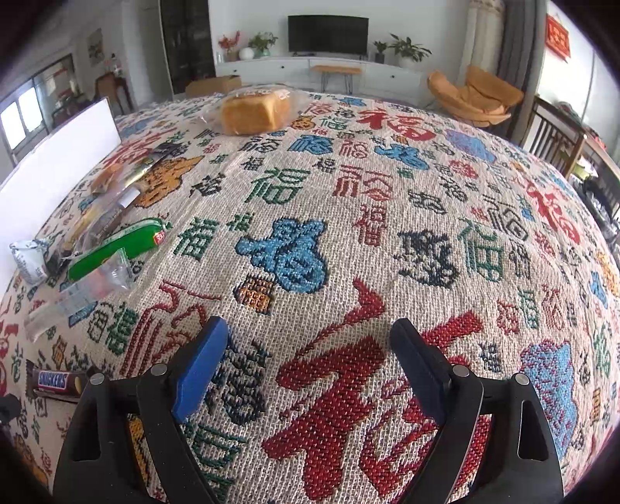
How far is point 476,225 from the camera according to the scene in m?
0.153

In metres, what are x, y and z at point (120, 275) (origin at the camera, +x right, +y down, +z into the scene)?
(-0.124, 0.012, 0.124)

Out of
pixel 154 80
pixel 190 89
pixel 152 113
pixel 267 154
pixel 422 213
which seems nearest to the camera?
pixel 422 213

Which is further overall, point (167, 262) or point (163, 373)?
point (167, 262)

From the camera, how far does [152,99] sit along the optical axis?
277.1cm

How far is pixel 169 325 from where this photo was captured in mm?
115

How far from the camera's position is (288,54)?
1.981 meters

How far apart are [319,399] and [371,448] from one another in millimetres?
35

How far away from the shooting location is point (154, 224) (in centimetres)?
14.1

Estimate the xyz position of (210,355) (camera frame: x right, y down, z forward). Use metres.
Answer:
(-0.039, 0.040, 0.085)

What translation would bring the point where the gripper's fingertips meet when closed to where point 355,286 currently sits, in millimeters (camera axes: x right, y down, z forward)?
(26, -20, 3)

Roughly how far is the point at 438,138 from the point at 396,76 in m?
2.383

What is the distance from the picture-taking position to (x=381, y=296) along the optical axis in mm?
127

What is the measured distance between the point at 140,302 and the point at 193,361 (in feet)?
0.267

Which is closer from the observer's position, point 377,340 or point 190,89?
point 377,340

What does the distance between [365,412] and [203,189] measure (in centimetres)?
20.0

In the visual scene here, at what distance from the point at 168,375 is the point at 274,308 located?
0.068m

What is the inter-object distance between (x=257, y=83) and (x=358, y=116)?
8.759 feet

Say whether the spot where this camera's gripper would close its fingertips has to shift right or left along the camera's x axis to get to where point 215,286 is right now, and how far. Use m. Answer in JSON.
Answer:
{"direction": "left", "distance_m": 0.054}

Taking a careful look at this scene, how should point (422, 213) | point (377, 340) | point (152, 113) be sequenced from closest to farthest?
point (377, 340), point (422, 213), point (152, 113)

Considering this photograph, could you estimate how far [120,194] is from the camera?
0.521 feet

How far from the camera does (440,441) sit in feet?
0.130

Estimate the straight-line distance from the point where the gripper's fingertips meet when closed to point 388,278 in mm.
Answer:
53

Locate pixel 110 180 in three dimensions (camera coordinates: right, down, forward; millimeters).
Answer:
(-203, -79, 175)

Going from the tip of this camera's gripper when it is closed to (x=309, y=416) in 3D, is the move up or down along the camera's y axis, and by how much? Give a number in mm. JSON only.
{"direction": "down", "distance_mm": 35}

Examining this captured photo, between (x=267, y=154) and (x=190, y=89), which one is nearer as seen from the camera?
(x=267, y=154)

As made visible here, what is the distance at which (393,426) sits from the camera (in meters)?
0.085
